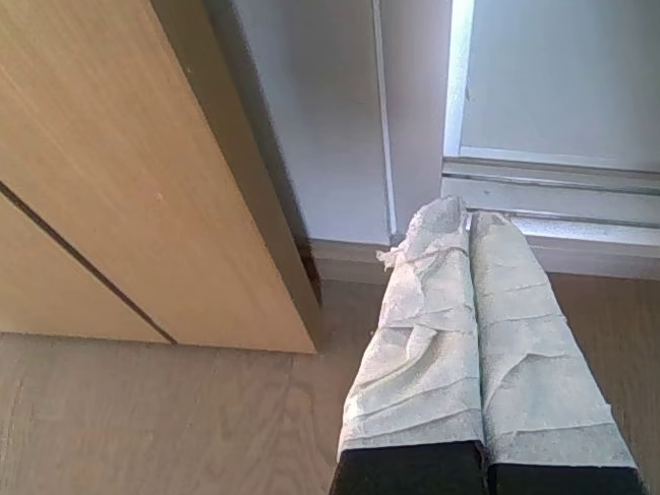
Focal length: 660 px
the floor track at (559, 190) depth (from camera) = 74.4cm.
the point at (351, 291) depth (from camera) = 78.7cm.
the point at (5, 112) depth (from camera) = 37.2cm.
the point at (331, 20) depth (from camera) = 43.9cm.
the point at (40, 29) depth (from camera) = 30.9cm.
